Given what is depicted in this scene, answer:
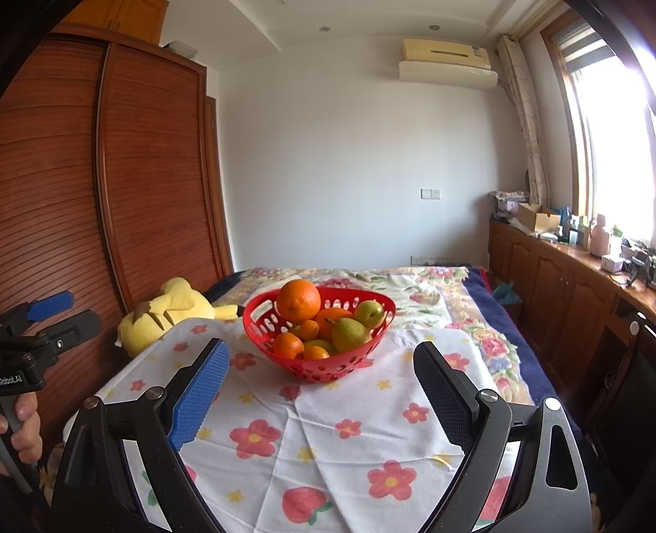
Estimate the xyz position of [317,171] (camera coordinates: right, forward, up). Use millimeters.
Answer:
(-35, 2073, 869)

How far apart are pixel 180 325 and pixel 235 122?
2.21 metres

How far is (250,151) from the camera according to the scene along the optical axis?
2119 mm

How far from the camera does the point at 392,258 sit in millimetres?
2211

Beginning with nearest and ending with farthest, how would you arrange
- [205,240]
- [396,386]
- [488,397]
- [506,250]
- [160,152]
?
[488,397] → [396,386] → [160,152] → [205,240] → [506,250]

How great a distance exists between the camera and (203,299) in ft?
2.90

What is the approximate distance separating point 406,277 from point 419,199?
949 mm

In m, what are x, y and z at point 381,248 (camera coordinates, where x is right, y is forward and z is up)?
(0.532, 2.200, 0.206)

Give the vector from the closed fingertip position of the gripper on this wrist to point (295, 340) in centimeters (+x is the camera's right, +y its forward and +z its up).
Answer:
(-3.8, 21.6, -6.1)

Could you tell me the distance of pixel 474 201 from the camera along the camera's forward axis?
1854 millimetres

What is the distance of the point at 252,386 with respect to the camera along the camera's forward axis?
36.5cm

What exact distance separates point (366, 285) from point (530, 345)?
118.1cm

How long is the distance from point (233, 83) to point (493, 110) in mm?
2467

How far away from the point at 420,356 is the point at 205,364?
92mm

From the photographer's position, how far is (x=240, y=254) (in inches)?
99.29

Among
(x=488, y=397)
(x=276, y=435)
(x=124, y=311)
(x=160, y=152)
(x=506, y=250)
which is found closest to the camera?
(x=488, y=397)

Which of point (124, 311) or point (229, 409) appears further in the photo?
point (124, 311)

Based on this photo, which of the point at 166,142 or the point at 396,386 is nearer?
the point at 396,386

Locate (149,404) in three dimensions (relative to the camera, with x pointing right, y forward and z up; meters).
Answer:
(-0.058, 0.061, -0.045)

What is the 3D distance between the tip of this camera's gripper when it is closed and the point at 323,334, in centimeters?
27.8

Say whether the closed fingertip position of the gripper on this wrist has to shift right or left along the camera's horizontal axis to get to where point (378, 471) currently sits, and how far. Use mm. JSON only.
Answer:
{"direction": "right", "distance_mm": 62}

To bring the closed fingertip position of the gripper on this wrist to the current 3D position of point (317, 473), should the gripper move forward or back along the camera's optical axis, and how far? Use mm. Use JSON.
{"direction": "forward", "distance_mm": 88}

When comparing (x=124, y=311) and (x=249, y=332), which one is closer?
(x=249, y=332)

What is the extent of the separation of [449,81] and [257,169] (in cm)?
193.0

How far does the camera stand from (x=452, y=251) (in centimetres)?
205.8

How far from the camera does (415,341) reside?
1.451 ft

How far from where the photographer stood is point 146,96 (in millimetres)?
715
